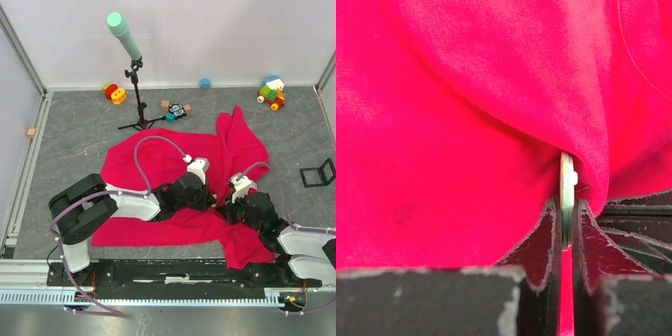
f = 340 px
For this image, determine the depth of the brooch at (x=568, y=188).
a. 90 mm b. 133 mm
b
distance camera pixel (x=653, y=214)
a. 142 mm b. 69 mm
a
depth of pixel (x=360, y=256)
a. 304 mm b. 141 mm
b
